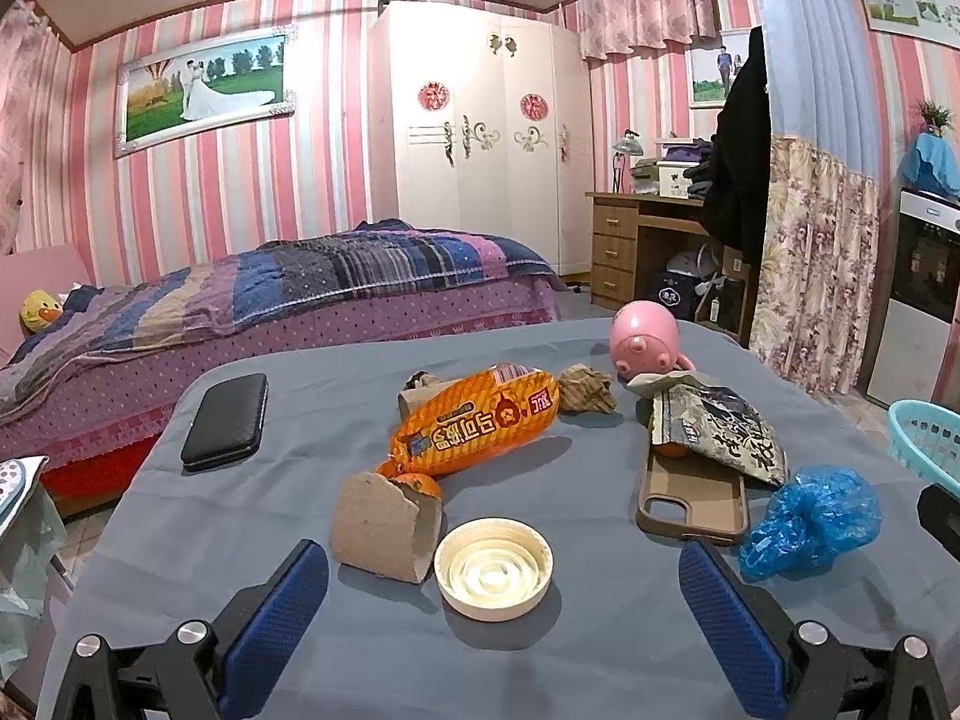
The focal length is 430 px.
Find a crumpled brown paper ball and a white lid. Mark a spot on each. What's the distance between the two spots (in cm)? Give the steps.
Crumpled brown paper ball: pixel (588, 389), depth ~ 36.9 cm
White lid: pixel (494, 579), depth ~ 21.9 cm
Gap in the image plane ~ 13.7 cm
Depth gap = 36.9 - 21.9 = 15.0 cm
Distance = sqrt(gap in the image plane**2 + depth gap**2) = sqrt(13.7**2 + 15.0**2) = 20.3 cm
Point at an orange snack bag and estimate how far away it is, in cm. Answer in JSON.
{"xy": [477, 419], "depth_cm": 32.6}
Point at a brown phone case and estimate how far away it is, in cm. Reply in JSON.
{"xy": [696, 498], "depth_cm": 27.4}
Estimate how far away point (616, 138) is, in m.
2.621
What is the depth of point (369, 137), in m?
2.502
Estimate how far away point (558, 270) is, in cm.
309.8
